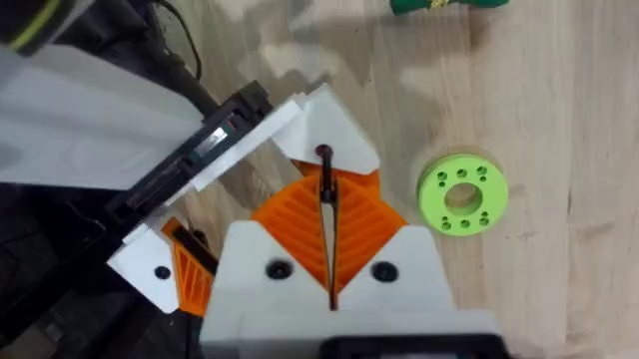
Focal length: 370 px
**Question:** i need the depth for the point at column 185, row 83
Answer in inches.
**Answer:** 7.9

**Question:** Estimate how far from the lens the point at column 125, row 321 is. Answer in inches.
**Answer:** 12.9

**Question:** From the camera, how far is the thin black pin at column 326, row 199, in inches?
**Answer:** 7.0

**Question:** Measure the point at column 368, row 324 to the thin black pin at column 326, row 199, straight line. Answer in inches.
**Answer:** 3.2

**Question:** 40 inches: is the point at column 54, row 313 farther than that from the camera? Reply YES or NO.
**Answer:** YES

**Question:** What's the distance from my viewpoint to the point at column 368, row 324, in inches?
**Answer:** 4.0

